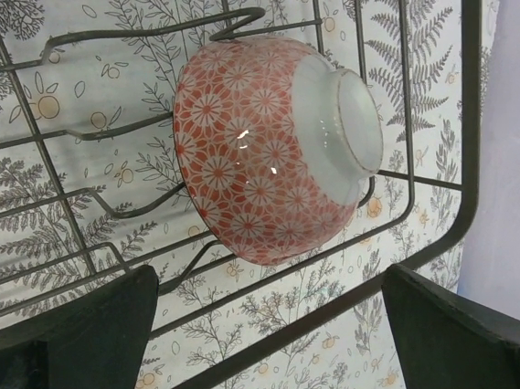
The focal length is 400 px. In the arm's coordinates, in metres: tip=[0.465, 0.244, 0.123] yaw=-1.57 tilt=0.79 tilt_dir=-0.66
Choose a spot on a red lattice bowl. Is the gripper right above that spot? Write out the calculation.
Red lattice bowl: at (273, 147)
Going straight down, the gripper lands at: (232, 248)
Error right in the image ≈ 0.010 m
Error up in the image ≈ 0.045 m
Image right, in the arm's axes = (cos(yaw), sin(yaw)) = (cos(-1.57), sin(-1.57)) = (0.001, -1.000)
Image up, in the arm's axes = (-sin(yaw), cos(yaw)) = (1.000, 0.001)
Move = error right × image right + error up × image up = 0.010 × (0.001, -1.000) + 0.045 × (1.000, 0.001) = (0.045, -0.010) m
Goal = tip + move = (0.465, 0.244) + (0.045, -0.010) = (0.510, 0.234) m
Length of the move = √(0.045² + (-0.010)²) = 0.046 m
Lined up (within 0.02 m)? 0.046 ≥ 0.02, so no
